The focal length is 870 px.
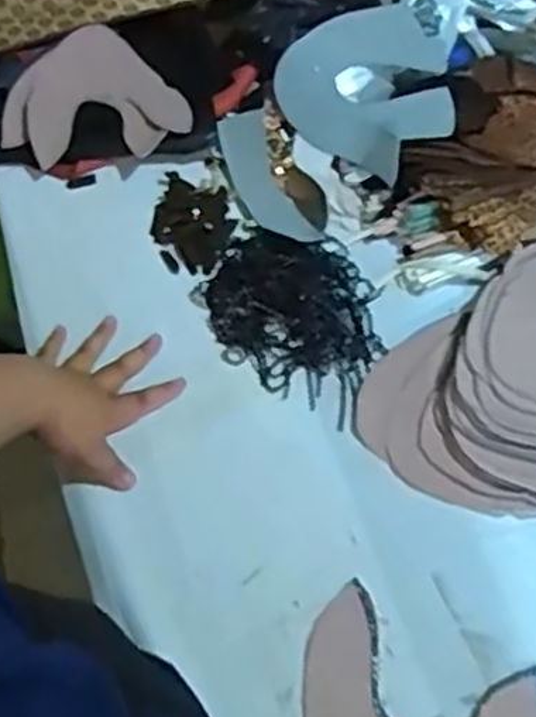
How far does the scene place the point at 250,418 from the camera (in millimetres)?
773

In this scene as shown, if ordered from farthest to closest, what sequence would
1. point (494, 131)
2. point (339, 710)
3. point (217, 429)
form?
point (494, 131) → point (217, 429) → point (339, 710)

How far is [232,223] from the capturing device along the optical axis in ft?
2.797

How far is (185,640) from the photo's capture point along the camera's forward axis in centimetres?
69.5

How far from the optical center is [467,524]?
2.474ft

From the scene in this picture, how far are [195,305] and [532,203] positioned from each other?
0.326 meters

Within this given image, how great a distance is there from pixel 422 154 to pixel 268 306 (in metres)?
0.205

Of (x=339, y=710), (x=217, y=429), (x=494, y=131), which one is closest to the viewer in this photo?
(x=339, y=710)

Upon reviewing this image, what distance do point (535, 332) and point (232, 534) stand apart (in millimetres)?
313

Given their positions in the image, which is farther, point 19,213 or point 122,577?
point 19,213

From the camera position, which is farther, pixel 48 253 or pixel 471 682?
pixel 48 253

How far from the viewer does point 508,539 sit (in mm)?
754

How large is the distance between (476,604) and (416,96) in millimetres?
451

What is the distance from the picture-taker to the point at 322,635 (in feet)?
2.313

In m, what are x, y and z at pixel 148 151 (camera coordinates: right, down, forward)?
(-0.119, -0.206, 0.843)

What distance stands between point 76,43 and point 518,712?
0.722 meters

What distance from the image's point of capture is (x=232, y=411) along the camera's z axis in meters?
0.774

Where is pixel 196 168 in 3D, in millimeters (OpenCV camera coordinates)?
(-73, -195, 876)

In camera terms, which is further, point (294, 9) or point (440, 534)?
point (294, 9)

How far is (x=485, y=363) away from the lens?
0.776m

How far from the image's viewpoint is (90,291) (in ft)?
2.599

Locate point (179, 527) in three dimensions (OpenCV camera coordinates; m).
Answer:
(-0.074, 0.133, 0.722)

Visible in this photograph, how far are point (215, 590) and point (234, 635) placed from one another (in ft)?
0.114
